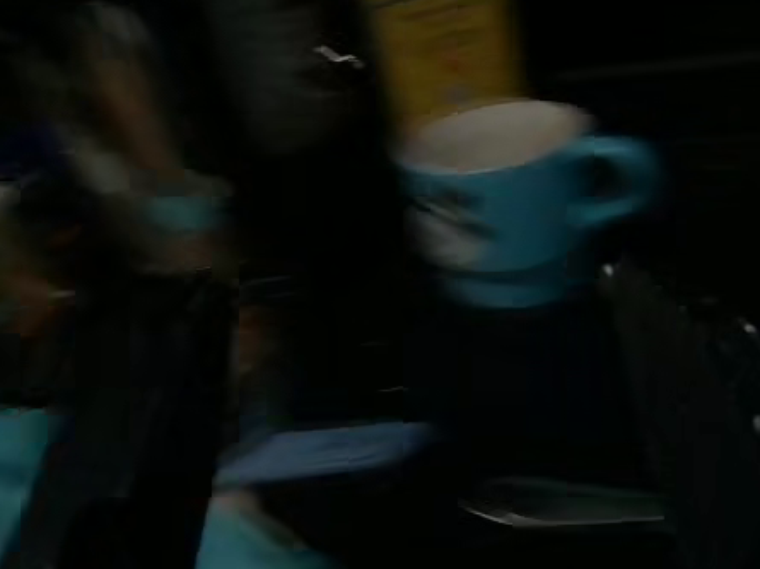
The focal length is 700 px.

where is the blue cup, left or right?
right
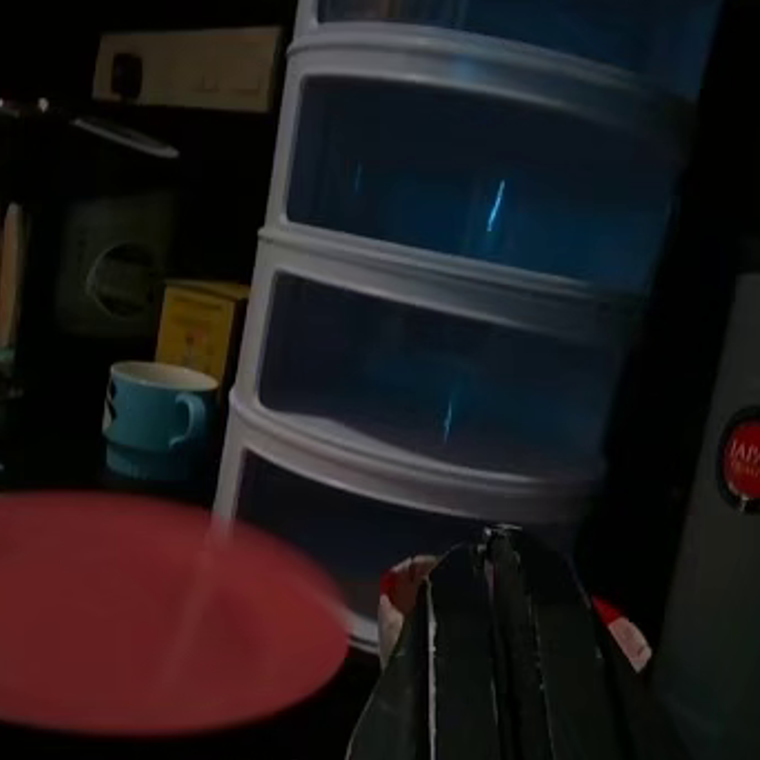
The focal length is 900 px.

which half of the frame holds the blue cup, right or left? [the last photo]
left
